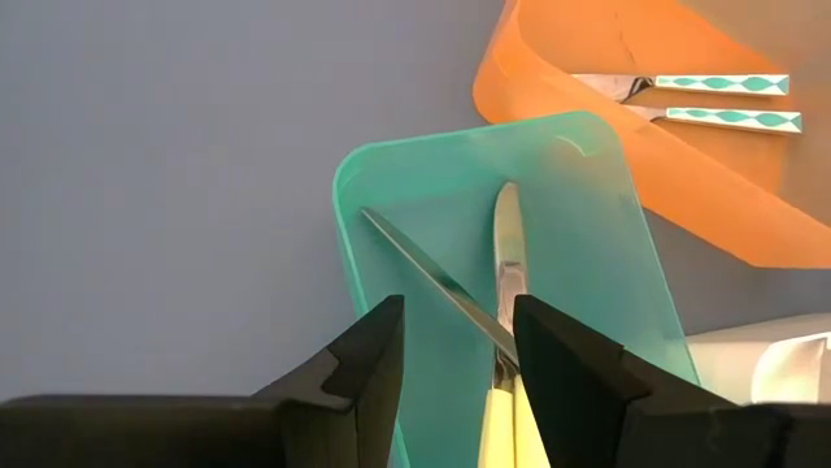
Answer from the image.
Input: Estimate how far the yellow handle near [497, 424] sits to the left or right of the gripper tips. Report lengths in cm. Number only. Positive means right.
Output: 2.1
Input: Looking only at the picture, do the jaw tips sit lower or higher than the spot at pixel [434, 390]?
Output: higher
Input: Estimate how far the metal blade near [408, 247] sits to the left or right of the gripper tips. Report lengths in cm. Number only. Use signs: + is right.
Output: -1.6
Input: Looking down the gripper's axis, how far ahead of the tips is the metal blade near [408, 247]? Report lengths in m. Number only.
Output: 0.091
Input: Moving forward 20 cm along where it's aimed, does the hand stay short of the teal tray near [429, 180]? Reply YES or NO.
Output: NO
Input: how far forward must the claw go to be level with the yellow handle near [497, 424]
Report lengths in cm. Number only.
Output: 3.6
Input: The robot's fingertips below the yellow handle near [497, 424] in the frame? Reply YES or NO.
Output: NO
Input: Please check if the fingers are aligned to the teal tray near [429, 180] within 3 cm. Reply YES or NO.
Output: YES
